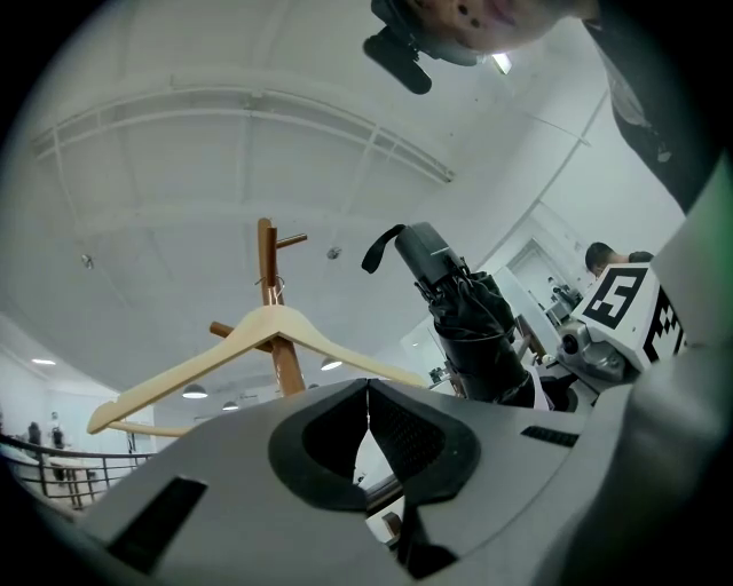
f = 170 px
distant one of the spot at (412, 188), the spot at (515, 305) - The spot at (515, 305).
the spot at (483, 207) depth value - 1.95 m.
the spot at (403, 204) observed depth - 2.60 m.
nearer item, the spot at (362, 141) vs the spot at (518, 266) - The spot at (362, 141).
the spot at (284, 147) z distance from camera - 1.42 m.
